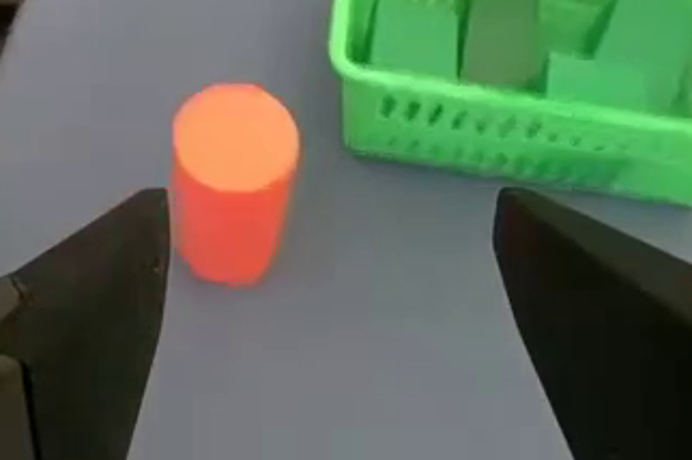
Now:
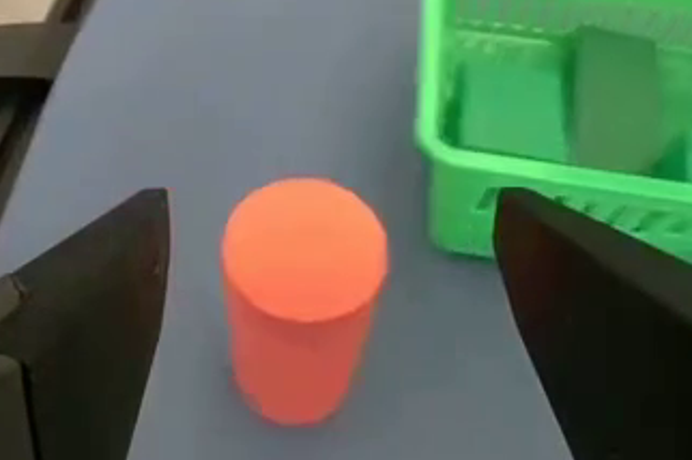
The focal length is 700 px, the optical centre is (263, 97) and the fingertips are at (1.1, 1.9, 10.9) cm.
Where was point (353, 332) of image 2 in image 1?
[274, 204]
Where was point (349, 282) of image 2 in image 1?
[267, 163]
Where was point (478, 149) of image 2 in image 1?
[382, 67]
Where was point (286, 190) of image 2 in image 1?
[221, 93]
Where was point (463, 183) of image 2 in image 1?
[368, 94]
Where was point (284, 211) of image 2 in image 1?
[219, 110]
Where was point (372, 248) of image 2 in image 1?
[288, 139]
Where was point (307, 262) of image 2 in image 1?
[235, 147]
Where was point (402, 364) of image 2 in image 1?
[317, 237]
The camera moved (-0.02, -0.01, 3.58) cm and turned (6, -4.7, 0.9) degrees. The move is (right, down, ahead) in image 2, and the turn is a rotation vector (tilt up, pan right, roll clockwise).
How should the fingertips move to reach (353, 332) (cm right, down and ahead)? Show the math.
Same point in image 1: (274, 204)
Lens distortion: small
With the camera's turn undone = (274, 204) rotated by (-6, 4.7, -0.9) degrees = (335, 281)
Shift in y = 281 − 332 = -51 px
Pixels from centre = 281 − 97 = 184 px
Depth = (focal length × move down − pixels from centre × move ahead) ÷ shift = (700 × (-0.01) − 184 × 3.58) ÷ (-51) = (-7 − 658.72) ÷ (-51) = -665.72 ÷ (-51) = 13.1 cm
Right of the camera = (x − centre x) × depth ÷ focal length = (353 − 263) × 13.1 ÷ 700 = 1.7 cm
Down from the camera = (y − centre y) × depth ÷ focal length = (332 − 97) × 13.1 ÷ 700 = 4.4 cm
Offset = (right, down, depth) − fingertips = (1.7, 4.4, 13.1) − (1.1, 1.9, 10.9) = (0.6, 2.5, 2.2) cm
Between the fingers? no
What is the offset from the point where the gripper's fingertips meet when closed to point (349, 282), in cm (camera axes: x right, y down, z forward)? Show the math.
Same point in image 1: (267, 163)
Lens distortion: small
With the camera's turn undone = (267, 163) rotated by (-6, 4.7, -0.9) degrees = (327, 238)
Shift in y = 238 − 282 = -44 px
Pixels from centre = 238 − 97 = 141 px
Depth = (focal length × move down − pixels from centre × move ahead) ÷ shift = (700 × (-0.01) − 141 × 3.58) ÷ (-44) = (-7 − 504.78) ÷ (-44) = -511.78 ÷ (-44) = 11.6 cm
Right of the camera = (x − centre x) × depth ÷ focal length = (349 − 263) × 11.6 ÷ 700 = 1.4 cm
Down from the camera = (y − centre y) × depth ÷ focal length = (282 − 97) × 11.6 ÷ 700 = 3.1 cm
Offset = (right, down, depth) − fingertips = (1.4, 3.1, 11.6) − (1.1, 1.9, 10.9) = (0.3, 1.2, 0.7) cm
Between the fingers? maybe
